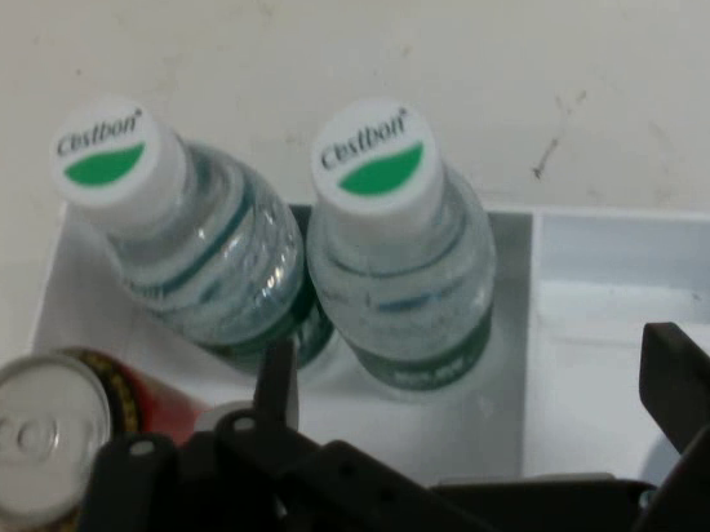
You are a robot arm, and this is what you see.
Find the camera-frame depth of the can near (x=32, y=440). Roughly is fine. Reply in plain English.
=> About 25 cm.
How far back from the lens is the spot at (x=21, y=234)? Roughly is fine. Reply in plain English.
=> Looks like 43 cm.
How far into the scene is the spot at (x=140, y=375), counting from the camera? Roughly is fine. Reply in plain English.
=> Maybe 28 cm.
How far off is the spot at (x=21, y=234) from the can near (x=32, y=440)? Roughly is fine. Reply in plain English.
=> roughly 21 cm
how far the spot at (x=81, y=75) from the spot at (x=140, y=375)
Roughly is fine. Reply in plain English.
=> Around 25 cm, point to point.
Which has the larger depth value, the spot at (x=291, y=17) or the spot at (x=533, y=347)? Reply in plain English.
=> Farther: the spot at (x=291, y=17)
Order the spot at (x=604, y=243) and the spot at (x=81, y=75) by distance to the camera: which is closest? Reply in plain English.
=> The spot at (x=604, y=243), I think.
